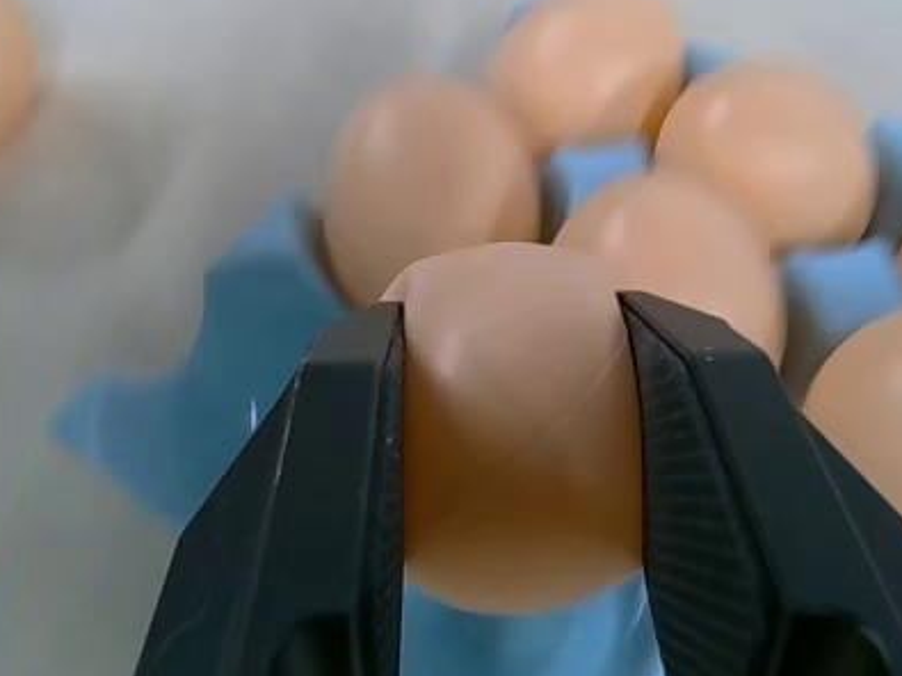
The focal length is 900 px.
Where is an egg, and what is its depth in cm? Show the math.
Pixel: (519, 371)
Endpoints: (506, 246), (531, 611)
Size in pixels = √((531 − 506)² + (611 − 246)²) = 366 px
Actual size ≈ 3.9 cm
Depth = focal length × actual size / size in pixels = 900 × 3.9 / 366 = 9.6 cm
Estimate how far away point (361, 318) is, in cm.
9.0
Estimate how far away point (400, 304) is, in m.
0.10
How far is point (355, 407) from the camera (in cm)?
7.1
